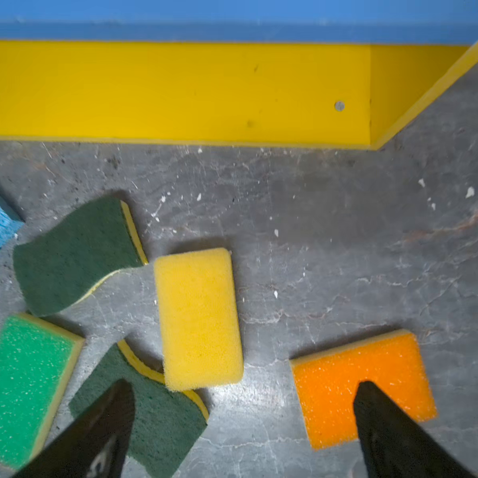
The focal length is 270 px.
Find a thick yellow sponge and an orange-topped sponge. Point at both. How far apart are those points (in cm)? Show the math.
Thick yellow sponge: at (194, 276), depth ≈ 24.4 cm
Orange-topped sponge: at (382, 359), depth ≈ 24.0 cm
Offset in the image plane ≈ 18.4 cm
Depth offset = 24.4 - 24.0 = 0.4 cm
Distance = sqrt(offset in the image plane^2 + depth offset^2) = sqrt(18.4^2 + 0.4^2) = 18.4 cm
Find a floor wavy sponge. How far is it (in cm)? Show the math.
Position in the image: (91, 246)
Edge pixels: (59, 223), (95, 288)
Span in pixels = sqrt((95 - 59)^2 + (288 - 223)^2) = 74 px
Actual span ≈ 6.7 cm
Depth = focal length * actual span / span in pixels = 270 * 6.7 / 74 = 24.4 cm
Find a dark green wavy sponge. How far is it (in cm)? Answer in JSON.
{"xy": [170, 414], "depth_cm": 24.3}
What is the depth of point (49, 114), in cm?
26.9
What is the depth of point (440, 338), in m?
0.259
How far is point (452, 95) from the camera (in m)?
0.272
